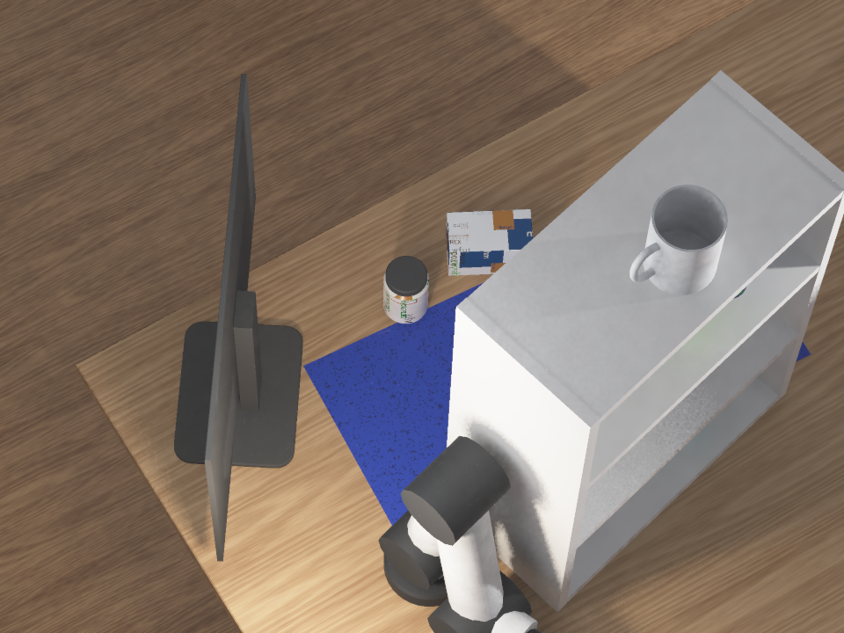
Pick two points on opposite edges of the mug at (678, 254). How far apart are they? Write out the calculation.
True size ≈ 13.8 cm
Endpoints: (665, 291), (703, 187)
Size in pixels = √((703 − 665)² + (291 − 187)²) = 111 px
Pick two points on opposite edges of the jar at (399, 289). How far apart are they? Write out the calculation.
True size ≈ 6.4 cm
Endpoints: (383, 289), (428, 289)
Size in pixels = 428 − 383 = 45 px
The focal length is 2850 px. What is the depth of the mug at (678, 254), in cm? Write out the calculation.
Distance from the camera = focal length × true size ÷ size in pixels = 2850 × 13.8 ÷ 111 = 354.3 cm
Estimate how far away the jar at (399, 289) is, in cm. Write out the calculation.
Distance from the camera = focal length × true size ÷ size in pixels = 2850 × 6.4 ÷ 45 = 405.3 cm
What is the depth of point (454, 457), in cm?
361.5
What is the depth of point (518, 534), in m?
3.82
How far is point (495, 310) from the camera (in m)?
3.42
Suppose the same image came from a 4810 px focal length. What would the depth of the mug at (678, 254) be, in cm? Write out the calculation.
Distance from the camera = focal length × true size ÷ size in pixels = 4810 × 13.8 ÷ 111 = 598.0 cm
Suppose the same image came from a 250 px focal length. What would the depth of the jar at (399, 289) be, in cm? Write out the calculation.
Distance from the camera = focal length × true size ÷ size in pixels = 250 × 6.4 ÷ 45 = 35.6 cm
